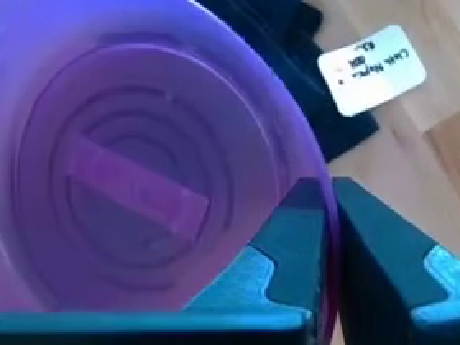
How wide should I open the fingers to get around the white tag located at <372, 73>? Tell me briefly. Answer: Close to 1.4 in.
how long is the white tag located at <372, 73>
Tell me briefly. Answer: Approximately 2.0 in.
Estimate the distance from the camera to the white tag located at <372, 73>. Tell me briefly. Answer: It's 11.1 in away.
